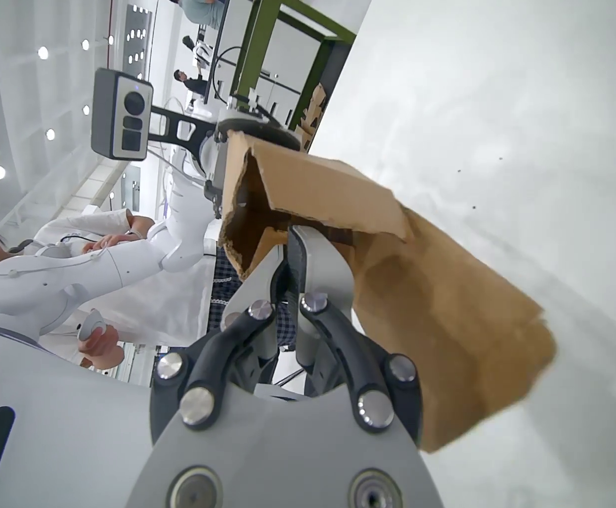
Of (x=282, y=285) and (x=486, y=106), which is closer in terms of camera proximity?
(x=282, y=285)

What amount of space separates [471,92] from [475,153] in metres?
0.073

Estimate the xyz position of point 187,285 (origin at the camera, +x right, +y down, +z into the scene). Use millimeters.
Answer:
(-366, 91, 699)

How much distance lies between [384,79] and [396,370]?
1.456 ft

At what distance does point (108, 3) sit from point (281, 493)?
747.0 cm

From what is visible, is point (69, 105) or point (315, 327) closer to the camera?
point (315, 327)

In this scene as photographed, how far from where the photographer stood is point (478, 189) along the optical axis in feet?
0.785

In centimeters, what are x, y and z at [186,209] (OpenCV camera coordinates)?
(-21.7, -8.1, 40.3)

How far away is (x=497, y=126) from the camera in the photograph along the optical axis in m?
0.222

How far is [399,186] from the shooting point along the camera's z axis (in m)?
0.331

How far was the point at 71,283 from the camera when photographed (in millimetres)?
392

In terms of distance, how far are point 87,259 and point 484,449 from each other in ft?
2.075

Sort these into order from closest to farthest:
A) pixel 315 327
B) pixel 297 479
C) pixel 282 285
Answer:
pixel 297 479, pixel 315 327, pixel 282 285

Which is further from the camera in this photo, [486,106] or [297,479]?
[486,106]

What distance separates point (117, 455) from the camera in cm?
28.4

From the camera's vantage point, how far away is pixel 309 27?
738 millimetres

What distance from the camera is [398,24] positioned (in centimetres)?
33.9

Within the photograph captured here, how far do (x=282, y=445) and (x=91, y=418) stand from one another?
40.2 centimetres

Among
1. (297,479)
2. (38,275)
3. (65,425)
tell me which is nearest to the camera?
(297,479)

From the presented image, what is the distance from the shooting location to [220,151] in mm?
197

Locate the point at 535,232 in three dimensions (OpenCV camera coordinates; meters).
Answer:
(0.193, -0.018, 0.195)

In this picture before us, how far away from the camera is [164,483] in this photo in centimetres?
4.6

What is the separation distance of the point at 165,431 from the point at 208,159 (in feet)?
0.807
